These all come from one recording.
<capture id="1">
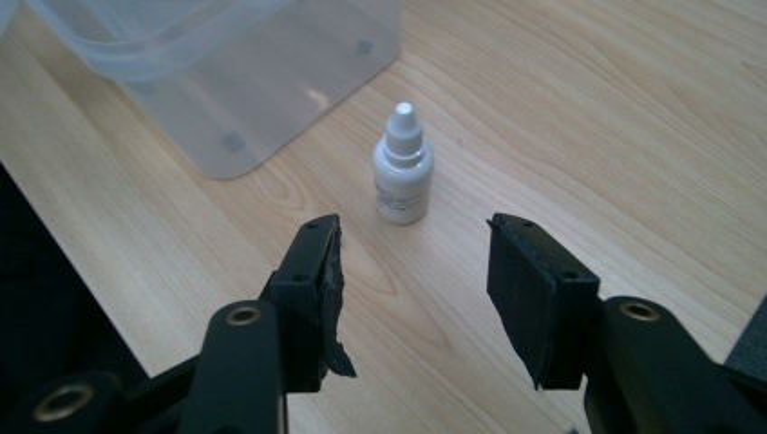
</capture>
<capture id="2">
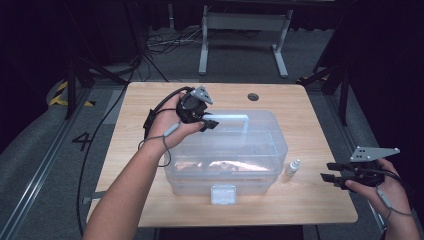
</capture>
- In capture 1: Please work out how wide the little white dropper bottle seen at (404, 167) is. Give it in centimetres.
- 2.9 cm.
